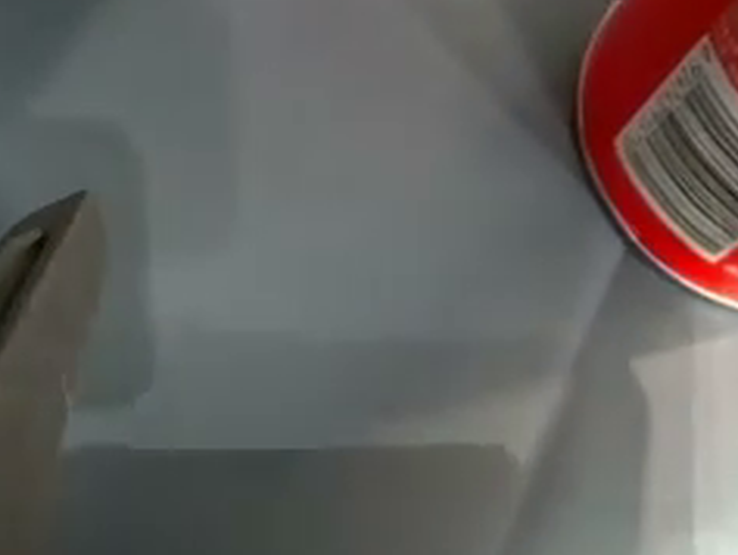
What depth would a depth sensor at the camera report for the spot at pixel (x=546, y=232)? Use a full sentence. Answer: From where the picture was taken, the spot at pixel (x=546, y=232) is about 16 centimetres away.
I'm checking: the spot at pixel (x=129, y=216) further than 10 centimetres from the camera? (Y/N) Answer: Y
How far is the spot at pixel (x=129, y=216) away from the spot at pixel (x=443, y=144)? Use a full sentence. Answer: The 3D distance between the spot at pixel (x=129, y=216) and the spot at pixel (x=443, y=144) comes to 5 centimetres.
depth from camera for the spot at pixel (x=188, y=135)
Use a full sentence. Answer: The spot at pixel (x=188, y=135) appears at a camera distance of 17 centimetres.
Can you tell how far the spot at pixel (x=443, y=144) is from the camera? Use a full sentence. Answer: The distance between the lens and the spot at pixel (x=443, y=144) is 17 centimetres.
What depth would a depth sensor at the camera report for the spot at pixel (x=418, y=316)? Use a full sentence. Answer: From the viewpoint of this photo, the spot at pixel (x=418, y=316) is 16 centimetres away.
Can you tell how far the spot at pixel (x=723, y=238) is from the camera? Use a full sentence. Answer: Along the camera's viewing axis, the spot at pixel (x=723, y=238) is 14 centimetres out.
